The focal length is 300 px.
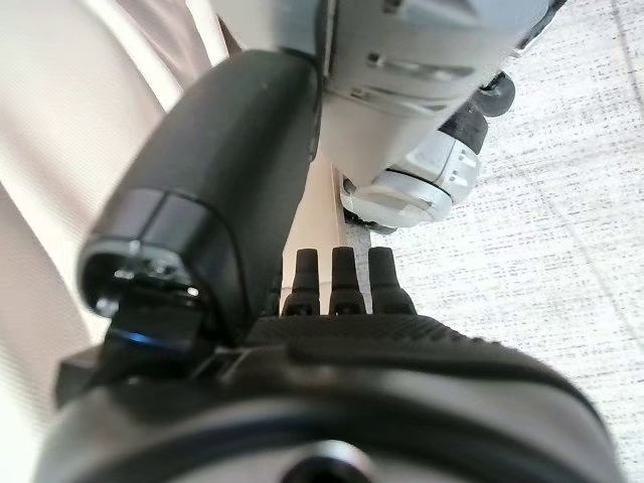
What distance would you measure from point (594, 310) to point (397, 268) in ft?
1.102

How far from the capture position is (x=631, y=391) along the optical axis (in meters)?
0.508

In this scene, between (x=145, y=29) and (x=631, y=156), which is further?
(x=631, y=156)

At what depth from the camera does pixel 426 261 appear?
59.8 cm

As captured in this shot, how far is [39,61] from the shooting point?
259 mm

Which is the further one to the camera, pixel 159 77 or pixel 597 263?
pixel 597 263

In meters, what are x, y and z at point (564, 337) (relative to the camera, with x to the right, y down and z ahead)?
(0.474, 0.175, 0.538)

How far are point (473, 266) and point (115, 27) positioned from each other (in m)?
0.638

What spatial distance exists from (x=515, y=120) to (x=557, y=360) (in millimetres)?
446

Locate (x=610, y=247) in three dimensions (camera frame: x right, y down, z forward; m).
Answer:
(0.546, 0.014, 0.524)

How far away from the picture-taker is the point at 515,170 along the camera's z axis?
56.7 cm

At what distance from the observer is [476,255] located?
1.894ft

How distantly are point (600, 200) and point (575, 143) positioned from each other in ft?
0.365

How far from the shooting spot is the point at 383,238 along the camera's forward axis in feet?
2.033

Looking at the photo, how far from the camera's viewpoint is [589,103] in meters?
0.540

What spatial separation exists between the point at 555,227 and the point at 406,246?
0.258 metres

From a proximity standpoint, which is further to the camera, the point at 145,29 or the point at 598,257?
the point at 598,257

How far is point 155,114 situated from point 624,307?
30.74 inches

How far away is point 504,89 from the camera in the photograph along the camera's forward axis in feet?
1.782

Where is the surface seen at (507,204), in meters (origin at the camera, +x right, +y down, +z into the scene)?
(0.391, -0.064, 0.568)

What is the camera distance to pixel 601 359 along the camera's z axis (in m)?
0.522
